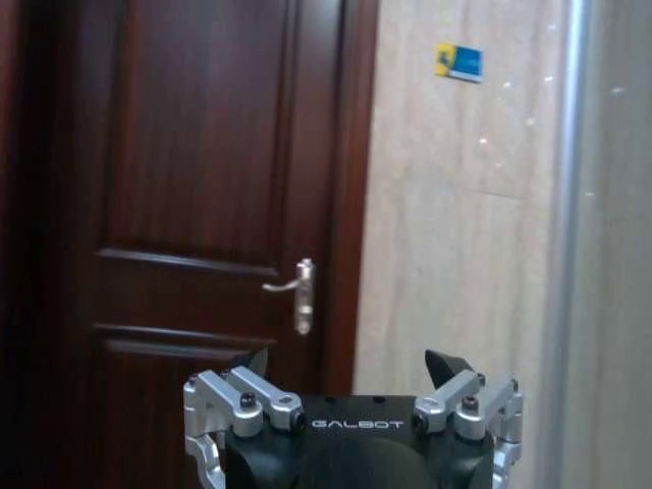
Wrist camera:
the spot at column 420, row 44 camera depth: 0.819 m
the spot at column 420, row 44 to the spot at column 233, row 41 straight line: 0.475 m
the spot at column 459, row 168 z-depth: 0.826 m
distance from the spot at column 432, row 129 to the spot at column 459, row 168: 0.100 m
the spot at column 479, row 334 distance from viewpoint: 0.822 m
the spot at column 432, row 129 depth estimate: 0.819 m
